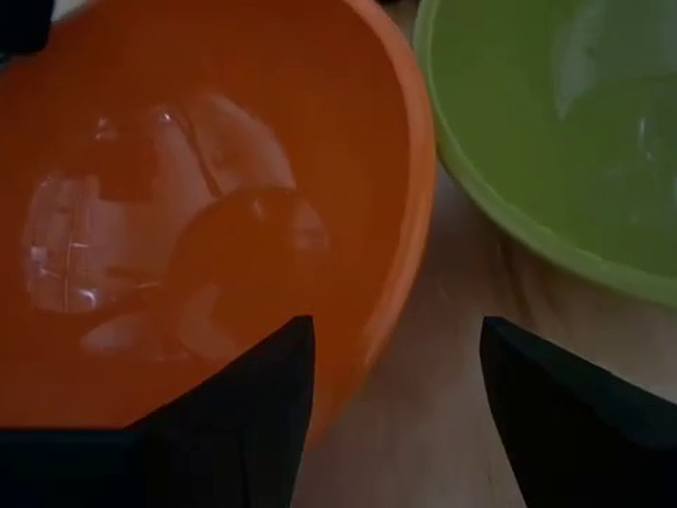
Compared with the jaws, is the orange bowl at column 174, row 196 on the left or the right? Left
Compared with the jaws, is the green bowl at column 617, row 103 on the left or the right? Right
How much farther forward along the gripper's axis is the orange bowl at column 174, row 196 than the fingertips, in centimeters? 12.5 cm
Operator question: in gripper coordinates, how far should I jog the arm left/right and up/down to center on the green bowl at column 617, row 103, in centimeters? 11.3 cm to the right, 4.8 cm up
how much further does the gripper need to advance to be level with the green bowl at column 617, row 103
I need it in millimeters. 129 mm
